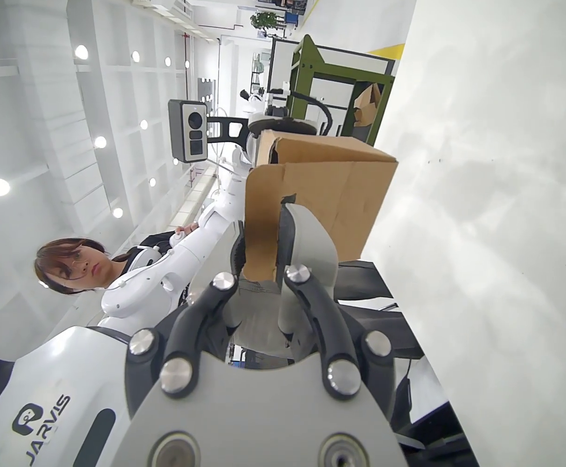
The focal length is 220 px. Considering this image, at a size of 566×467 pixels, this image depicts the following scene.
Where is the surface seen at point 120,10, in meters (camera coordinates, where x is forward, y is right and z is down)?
(3.125, -2.794, -3.836)

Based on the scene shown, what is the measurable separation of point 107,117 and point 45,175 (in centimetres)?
136.2

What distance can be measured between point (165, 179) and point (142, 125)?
1.28m

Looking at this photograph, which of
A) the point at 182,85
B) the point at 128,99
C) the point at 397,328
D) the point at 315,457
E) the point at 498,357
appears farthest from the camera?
the point at 182,85

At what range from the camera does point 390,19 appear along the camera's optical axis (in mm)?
1235

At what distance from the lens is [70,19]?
262.1 cm

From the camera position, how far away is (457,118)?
294mm

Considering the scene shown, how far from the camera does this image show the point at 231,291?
0.08 metres

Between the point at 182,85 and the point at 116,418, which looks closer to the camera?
the point at 116,418

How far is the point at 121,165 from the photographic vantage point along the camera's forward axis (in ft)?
12.67

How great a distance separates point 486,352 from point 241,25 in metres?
5.57

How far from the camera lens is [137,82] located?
3807 mm

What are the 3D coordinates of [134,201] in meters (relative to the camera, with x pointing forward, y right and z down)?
(4.336, -3.052, -0.667)

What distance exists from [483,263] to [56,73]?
483.1 centimetres

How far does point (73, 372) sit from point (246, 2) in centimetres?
489.6

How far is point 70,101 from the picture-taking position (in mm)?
2914

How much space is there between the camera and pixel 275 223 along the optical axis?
12.7 centimetres

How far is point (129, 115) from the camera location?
3.87 m

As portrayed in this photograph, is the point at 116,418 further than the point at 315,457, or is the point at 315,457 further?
the point at 116,418

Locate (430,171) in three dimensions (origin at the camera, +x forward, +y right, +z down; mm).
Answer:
(348, 236, -99)

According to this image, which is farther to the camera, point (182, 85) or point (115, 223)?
point (182, 85)

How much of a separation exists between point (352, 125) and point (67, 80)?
437.1 centimetres

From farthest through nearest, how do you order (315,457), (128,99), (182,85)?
(182,85)
(128,99)
(315,457)
